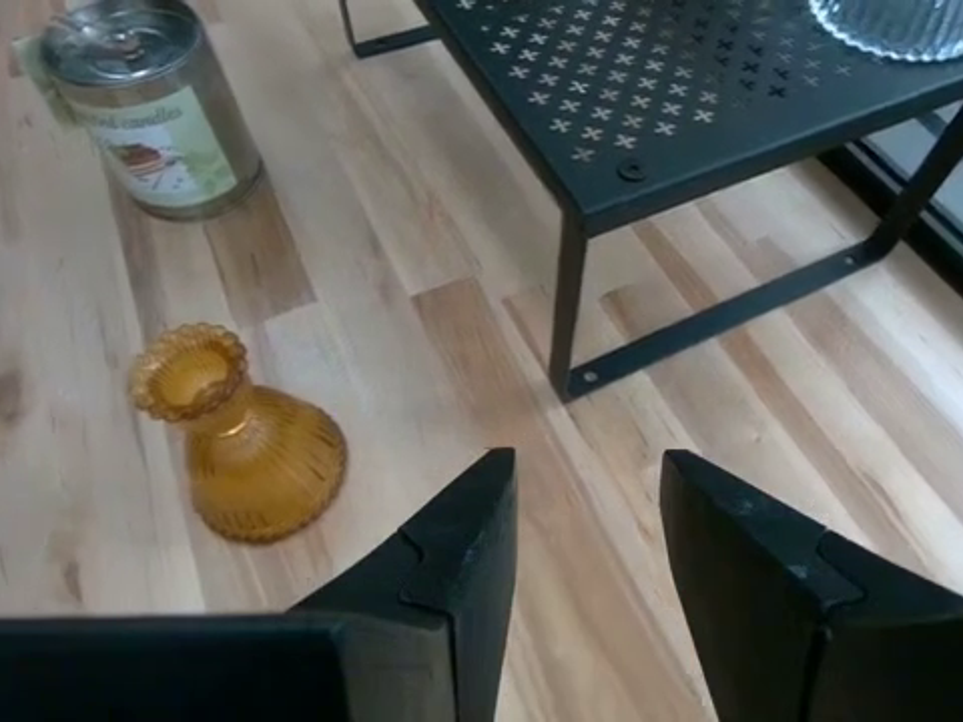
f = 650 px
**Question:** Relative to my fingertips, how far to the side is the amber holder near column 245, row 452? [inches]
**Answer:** About 4.8 in to the left, I think.

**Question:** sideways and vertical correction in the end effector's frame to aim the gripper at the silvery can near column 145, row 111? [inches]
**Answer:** Move the gripper 7.9 in to the left and 2.4 in up.

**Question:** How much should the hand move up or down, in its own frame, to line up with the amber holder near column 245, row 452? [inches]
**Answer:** It's 2.4 in down in the gripper's frame.

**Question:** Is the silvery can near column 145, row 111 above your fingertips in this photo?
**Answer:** Yes.

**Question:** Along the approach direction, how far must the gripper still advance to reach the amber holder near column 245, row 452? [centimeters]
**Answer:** Roughly 12.1 cm ahead of the tips.

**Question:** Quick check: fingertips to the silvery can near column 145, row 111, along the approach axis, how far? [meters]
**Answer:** The silvery can near column 145, row 111: 0.235 m.

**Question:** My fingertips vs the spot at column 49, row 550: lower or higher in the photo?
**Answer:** In the photo, the fingertips appear higher than the spot at column 49, row 550.

